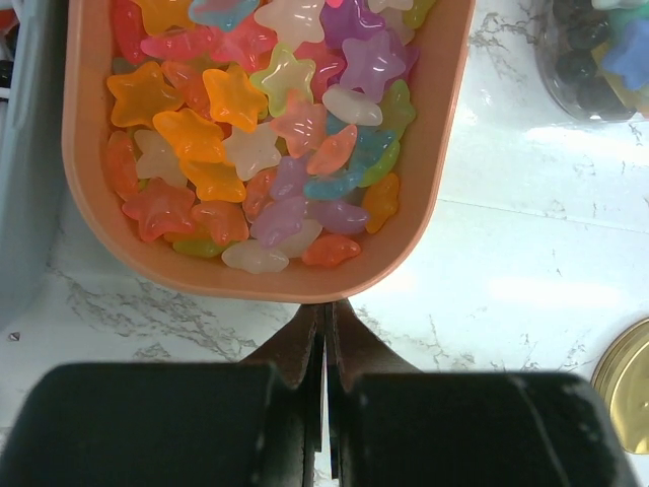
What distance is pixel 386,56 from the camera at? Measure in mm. 122 mm
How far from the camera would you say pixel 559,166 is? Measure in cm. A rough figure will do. 18 cm
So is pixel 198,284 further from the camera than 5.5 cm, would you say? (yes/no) yes
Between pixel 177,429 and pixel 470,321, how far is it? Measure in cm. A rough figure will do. 18 cm
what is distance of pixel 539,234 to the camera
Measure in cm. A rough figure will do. 19 cm
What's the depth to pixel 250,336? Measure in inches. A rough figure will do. 6 in
